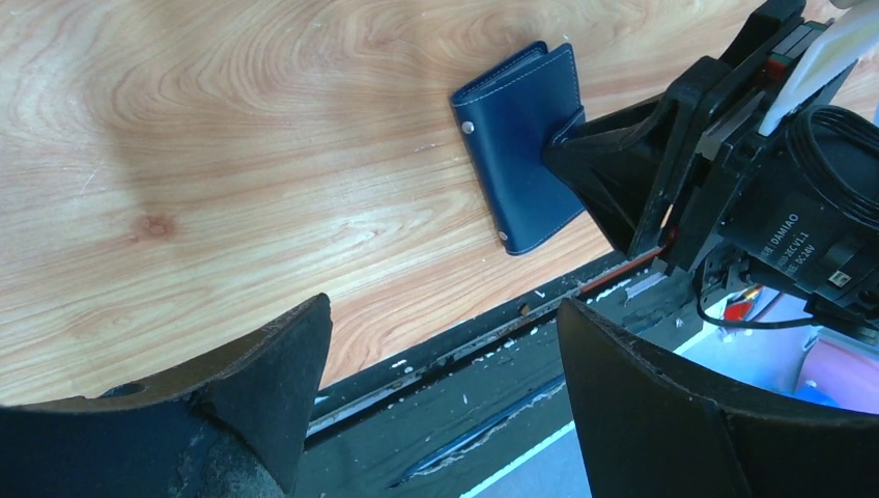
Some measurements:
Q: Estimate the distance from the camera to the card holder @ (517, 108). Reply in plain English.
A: Estimated at 246 millimeters.
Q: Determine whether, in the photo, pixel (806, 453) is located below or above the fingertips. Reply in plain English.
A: Pixel (806, 453) appears below the fingertips in the photo.
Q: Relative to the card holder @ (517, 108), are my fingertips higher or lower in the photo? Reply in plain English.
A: The fingertips are lower in the photo.
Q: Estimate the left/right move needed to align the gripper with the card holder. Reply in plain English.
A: 39 millimeters to the right, more or less.
